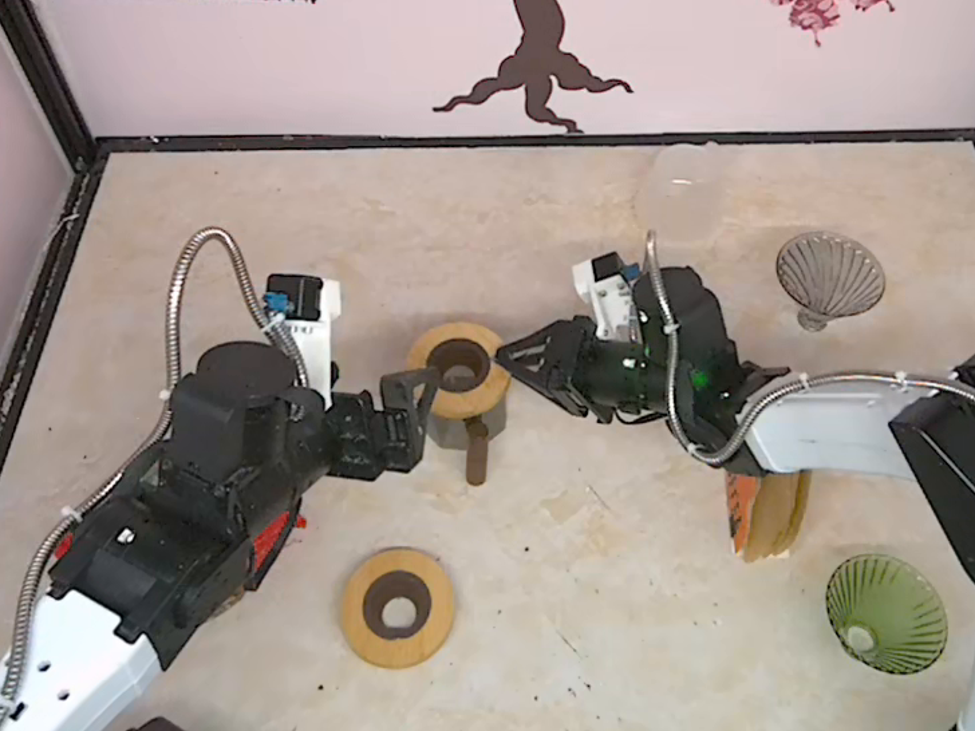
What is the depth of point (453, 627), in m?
0.848
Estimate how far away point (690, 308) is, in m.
0.741
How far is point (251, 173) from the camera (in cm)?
120.0
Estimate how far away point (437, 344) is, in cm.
91.7
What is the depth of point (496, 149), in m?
1.244
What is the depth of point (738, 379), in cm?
77.1
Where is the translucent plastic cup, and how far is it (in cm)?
(686, 189), 115.3 cm
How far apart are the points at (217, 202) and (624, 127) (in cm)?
52.0
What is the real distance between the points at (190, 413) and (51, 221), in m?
0.779
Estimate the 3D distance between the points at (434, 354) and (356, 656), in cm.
26.8
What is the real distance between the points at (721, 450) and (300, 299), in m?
0.331
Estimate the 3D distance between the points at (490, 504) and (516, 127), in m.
0.513
